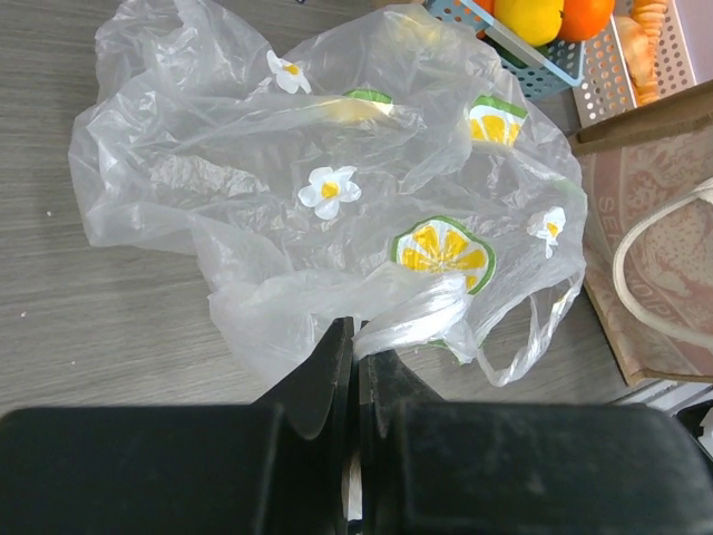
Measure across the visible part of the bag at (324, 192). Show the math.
Real size ≈ 32.2 cm
Edges: (75, 188), (584, 198)
Size in pixels = √((584 - 75)² + (198 - 188)²) = 509 px
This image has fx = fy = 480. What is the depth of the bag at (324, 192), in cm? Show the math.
Distance from the camera = focal length · real size / size in pixels = 480 · 32.2 / 509 = 30.4 cm
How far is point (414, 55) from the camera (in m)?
0.345
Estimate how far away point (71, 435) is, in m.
0.033
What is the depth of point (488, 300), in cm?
27.6
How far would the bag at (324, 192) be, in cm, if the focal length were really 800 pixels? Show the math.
Distance from the camera = focal length · real size / size in pixels = 800 · 32.2 / 509 = 50.6 cm
